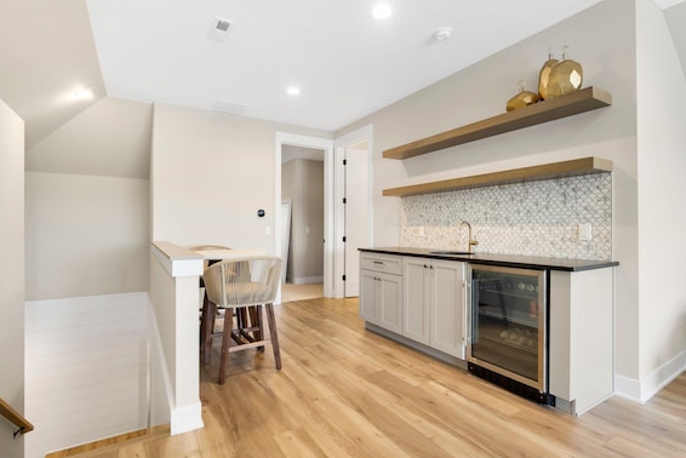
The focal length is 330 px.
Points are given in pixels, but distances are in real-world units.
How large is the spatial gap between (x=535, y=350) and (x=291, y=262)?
5.45 m

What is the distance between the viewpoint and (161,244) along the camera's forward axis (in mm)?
3218

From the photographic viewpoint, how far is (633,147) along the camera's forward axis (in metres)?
2.13

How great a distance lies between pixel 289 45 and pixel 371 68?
856 mm

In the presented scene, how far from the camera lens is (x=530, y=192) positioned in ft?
8.84

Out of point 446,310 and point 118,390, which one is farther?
point 118,390

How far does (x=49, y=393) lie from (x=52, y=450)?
0.68m

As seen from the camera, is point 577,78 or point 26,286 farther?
point 26,286

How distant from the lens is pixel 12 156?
3099mm

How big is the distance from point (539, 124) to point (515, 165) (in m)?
0.35

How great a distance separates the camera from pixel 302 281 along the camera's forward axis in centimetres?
695

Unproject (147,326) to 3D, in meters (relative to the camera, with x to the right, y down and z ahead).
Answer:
(-2.98, 1.48, 5.02)

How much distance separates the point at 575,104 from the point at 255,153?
3.83 metres

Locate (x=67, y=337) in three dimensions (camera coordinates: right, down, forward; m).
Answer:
(-3.97, 1.56, 4.75)

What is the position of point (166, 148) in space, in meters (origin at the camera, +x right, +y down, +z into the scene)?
(-2.25, -1.03, 4.21)

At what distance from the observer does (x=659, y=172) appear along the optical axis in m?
2.29

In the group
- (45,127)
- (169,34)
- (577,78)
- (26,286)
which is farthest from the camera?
(26,286)

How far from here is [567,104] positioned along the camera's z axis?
2.20 m

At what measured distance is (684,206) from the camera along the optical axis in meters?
2.54

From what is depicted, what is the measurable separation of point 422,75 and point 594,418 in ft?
10.3

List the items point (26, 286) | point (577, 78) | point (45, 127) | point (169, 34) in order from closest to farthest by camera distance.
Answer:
1. point (577, 78)
2. point (169, 34)
3. point (45, 127)
4. point (26, 286)

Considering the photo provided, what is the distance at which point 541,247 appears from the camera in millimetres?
2608

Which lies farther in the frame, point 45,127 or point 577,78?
point 45,127
